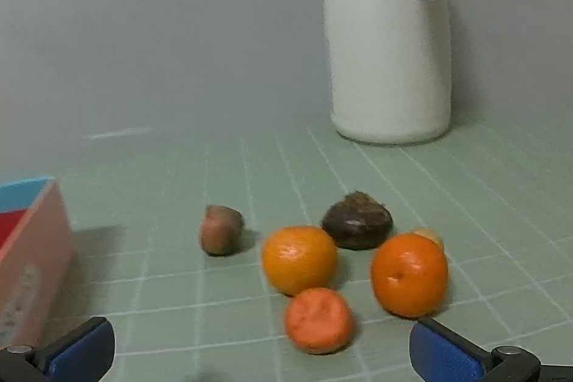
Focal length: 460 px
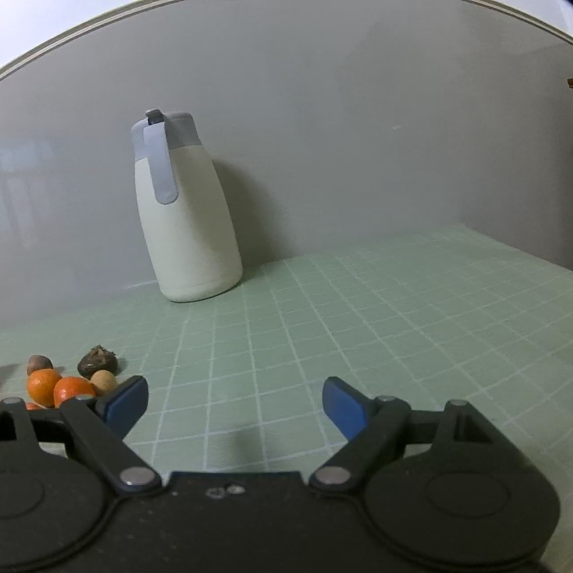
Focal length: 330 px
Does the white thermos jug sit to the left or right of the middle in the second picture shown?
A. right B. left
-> B.
